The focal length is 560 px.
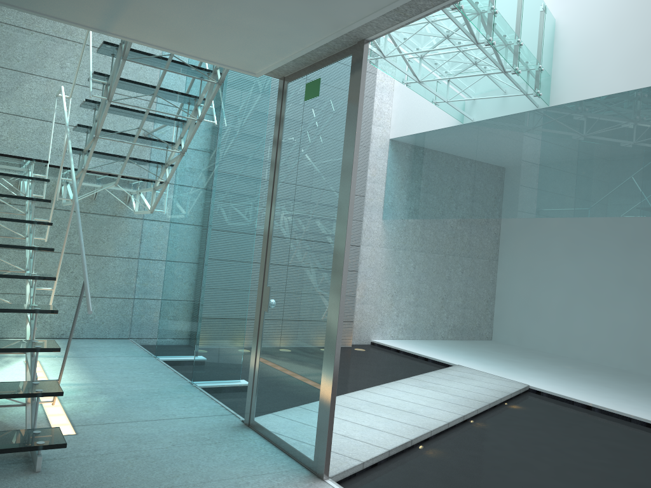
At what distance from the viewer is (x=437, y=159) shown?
666cm

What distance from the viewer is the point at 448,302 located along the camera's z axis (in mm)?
8041

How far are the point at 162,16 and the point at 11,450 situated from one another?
194 centimetres

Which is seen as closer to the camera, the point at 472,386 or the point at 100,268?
the point at 472,386

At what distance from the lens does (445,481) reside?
2828mm

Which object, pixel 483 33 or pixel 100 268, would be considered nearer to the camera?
pixel 483 33

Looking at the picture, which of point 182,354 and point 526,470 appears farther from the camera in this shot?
point 182,354

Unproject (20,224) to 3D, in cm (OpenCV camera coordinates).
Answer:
(-279, 0, 514)

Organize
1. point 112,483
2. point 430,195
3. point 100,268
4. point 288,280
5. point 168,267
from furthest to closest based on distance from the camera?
1. point 430,195
2. point 100,268
3. point 168,267
4. point 288,280
5. point 112,483

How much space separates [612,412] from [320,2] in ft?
13.4

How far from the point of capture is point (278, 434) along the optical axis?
2.94 meters

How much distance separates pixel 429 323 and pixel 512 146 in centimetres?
306

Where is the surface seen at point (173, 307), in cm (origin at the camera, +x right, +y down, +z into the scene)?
(-124, 68, 461)

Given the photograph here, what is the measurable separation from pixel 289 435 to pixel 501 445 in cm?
149

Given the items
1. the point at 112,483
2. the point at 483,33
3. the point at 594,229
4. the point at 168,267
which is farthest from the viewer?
the point at 594,229

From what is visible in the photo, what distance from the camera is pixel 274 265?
3180 millimetres

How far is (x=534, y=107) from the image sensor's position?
5.56 metres

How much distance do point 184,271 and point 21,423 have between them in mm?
1763

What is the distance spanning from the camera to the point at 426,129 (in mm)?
6866

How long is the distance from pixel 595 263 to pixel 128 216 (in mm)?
5727

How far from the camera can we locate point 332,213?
273cm

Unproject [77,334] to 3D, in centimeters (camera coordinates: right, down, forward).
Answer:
(-237, 106, 540)

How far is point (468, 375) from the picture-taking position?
5427 mm
